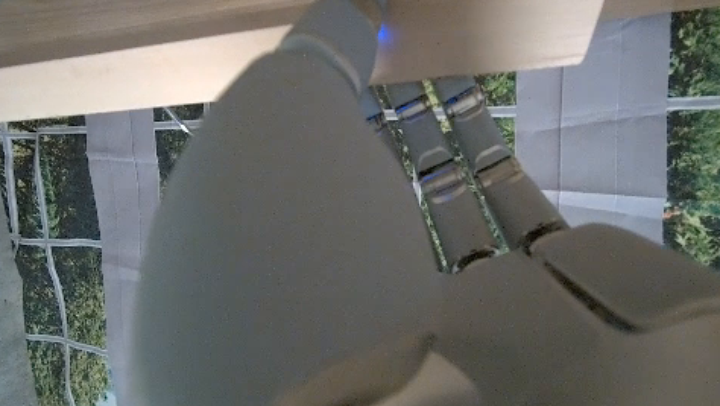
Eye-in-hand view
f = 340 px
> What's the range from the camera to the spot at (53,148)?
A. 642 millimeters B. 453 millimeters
A
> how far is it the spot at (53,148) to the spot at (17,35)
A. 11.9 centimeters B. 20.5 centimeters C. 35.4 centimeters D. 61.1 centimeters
C
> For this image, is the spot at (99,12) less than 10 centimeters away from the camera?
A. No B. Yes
A
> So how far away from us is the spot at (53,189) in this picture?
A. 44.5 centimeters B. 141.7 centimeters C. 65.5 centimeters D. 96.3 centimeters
C
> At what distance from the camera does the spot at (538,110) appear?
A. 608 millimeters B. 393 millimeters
B
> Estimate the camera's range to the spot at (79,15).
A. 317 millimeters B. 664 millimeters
A
